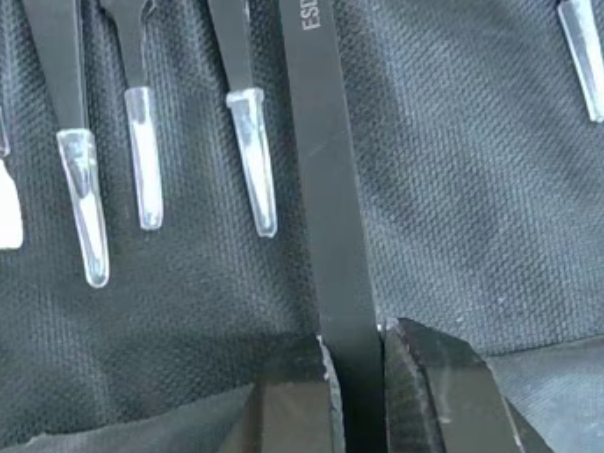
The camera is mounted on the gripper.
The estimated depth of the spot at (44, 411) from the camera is 4.0in.
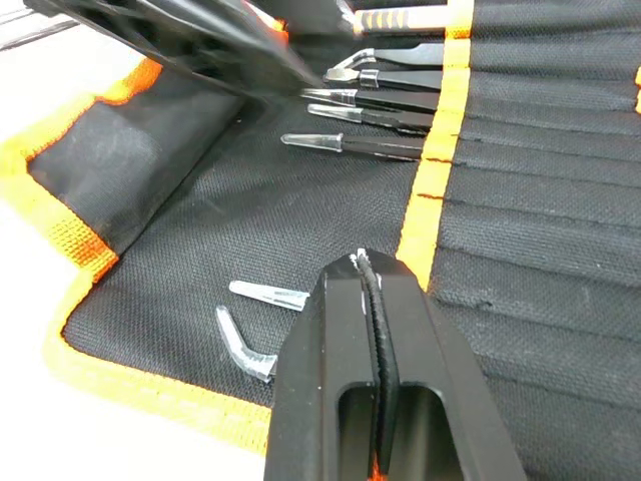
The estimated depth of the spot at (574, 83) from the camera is 5.6in.
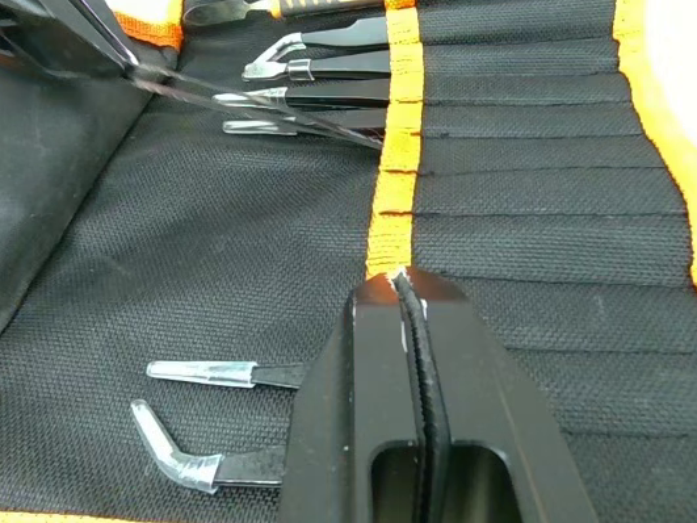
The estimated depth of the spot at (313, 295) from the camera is 4.4in.
